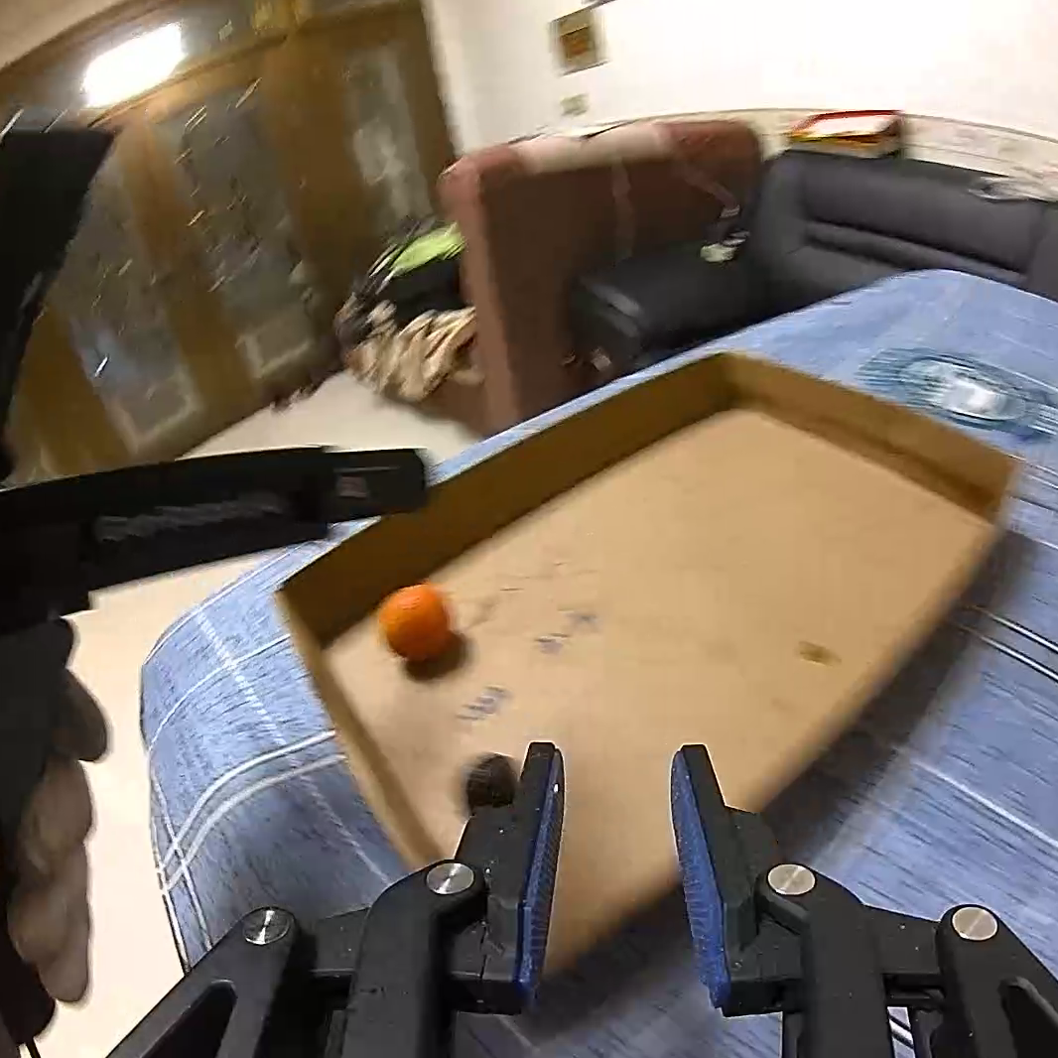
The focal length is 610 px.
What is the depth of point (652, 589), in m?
0.263
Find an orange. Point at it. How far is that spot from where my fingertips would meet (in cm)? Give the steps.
Where the fingertips would meet: pixel (614, 771), depth ≈ 12.9 cm
Orange: pixel (415, 621), depth ≈ 23.4 cm
Ahead = object depth − fingertip depth = 23.4 − 12.9 = 10.5 cm
Right of the fingertips ≈ -7.8 cm
Down from the fingertips ≈ -2.9 cm
Distance = √(ahead² + right² + down²) = √(10.5² + (-7.8)² + (-2.9)²) = 13.4 cm
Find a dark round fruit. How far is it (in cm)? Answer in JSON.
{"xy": [487, 780], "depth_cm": 19.0}
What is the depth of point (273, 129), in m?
2.010
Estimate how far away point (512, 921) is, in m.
0.072
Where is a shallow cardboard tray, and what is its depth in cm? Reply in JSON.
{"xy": [876, 420], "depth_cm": 29.9}
